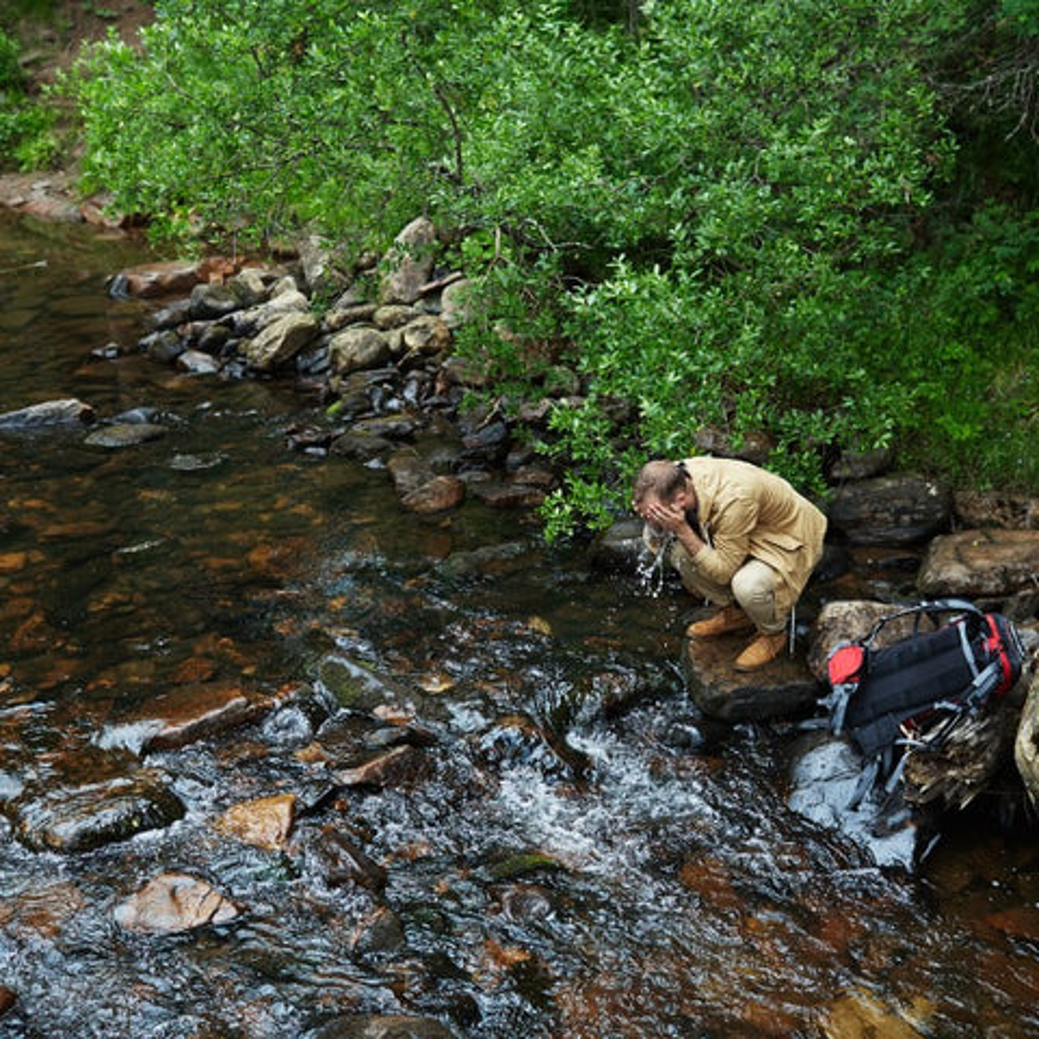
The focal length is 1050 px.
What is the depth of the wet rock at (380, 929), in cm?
468.0
